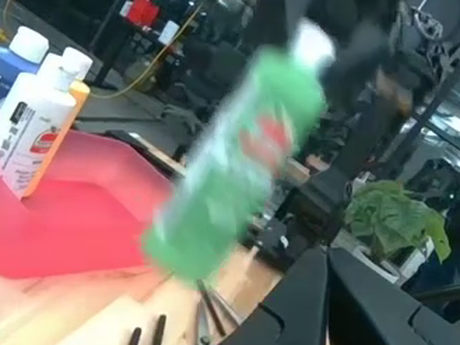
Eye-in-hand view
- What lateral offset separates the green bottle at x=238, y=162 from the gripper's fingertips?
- Left 4.0 centimetres
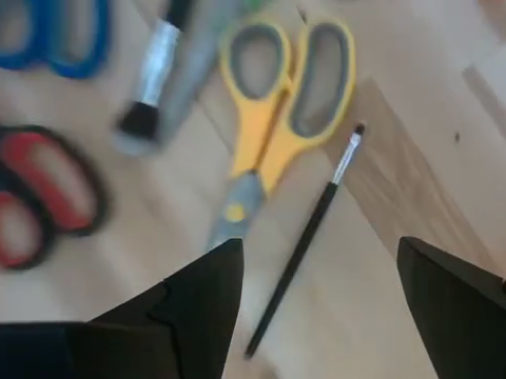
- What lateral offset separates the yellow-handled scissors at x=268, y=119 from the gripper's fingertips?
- Left 2.5 centimetres
